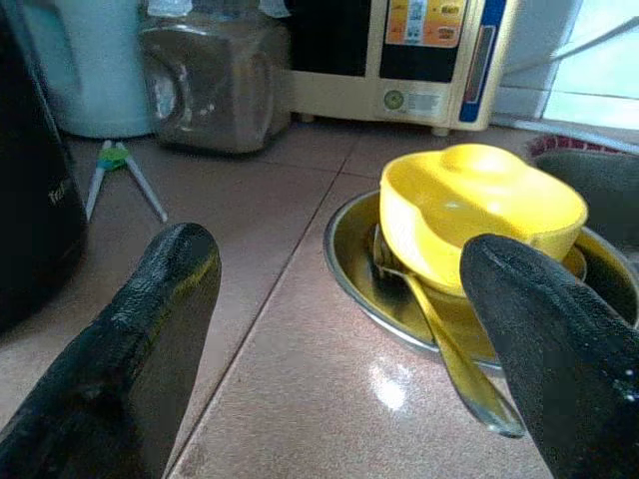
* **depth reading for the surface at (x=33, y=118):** 7 inches.
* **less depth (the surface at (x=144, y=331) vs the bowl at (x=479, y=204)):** The surface at (x=144, y=331).
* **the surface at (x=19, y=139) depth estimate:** 7 inches.
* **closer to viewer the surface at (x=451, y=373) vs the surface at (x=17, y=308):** The surface at (x=451, y=373).
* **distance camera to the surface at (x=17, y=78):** 7 inches.
